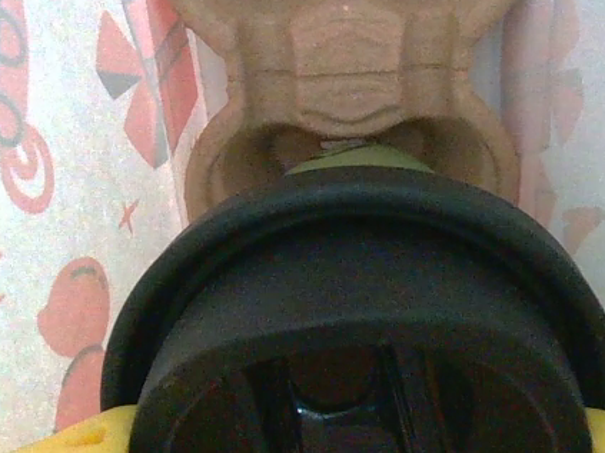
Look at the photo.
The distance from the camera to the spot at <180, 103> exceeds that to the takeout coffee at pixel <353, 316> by 10.7 cm.
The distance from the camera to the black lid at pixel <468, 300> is 6.8 cm.
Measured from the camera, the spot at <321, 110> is 16.4 cm away.
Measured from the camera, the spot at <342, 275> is 7.1 cm away.
